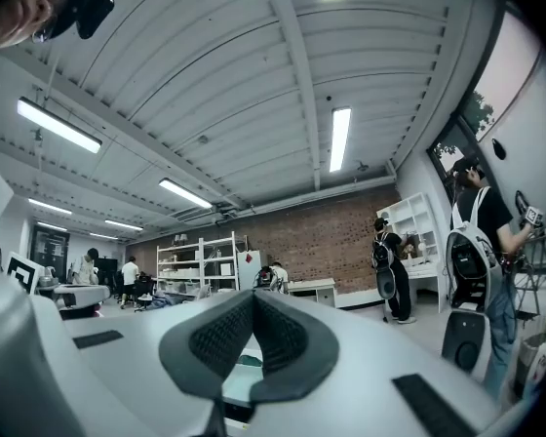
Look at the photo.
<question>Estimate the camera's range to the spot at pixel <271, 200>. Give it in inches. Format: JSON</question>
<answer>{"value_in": 161}</answer>
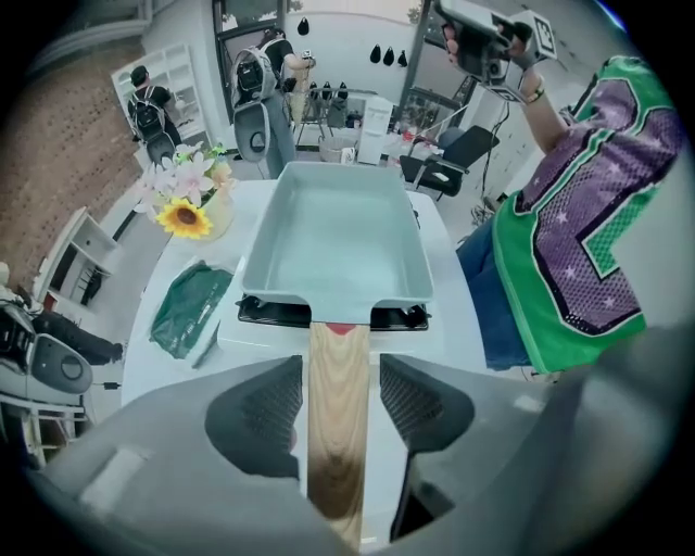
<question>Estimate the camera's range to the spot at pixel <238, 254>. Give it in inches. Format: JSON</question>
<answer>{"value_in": 11}</answer>
